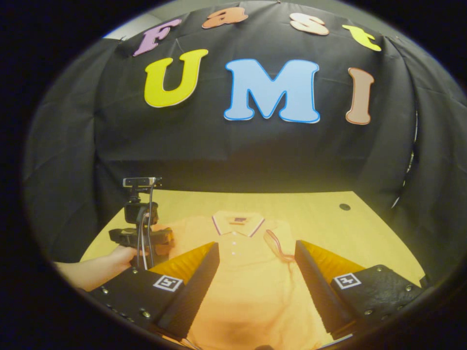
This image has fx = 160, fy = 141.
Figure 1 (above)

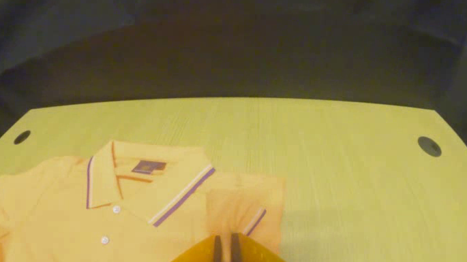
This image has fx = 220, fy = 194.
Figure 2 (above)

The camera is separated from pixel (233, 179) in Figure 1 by 26in.
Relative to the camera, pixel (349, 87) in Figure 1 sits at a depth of 15in.
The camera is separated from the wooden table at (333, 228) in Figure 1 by 17in.
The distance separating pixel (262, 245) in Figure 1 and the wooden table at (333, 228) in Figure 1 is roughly 10in.
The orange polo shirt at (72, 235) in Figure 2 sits 6in from the camera.
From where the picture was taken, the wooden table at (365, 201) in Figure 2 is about 8in away.
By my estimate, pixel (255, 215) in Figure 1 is 21in from the camera.
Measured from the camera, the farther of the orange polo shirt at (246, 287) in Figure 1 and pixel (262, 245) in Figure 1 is pixel (262, 245) in Figure 1.
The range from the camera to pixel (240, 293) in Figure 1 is 10in.
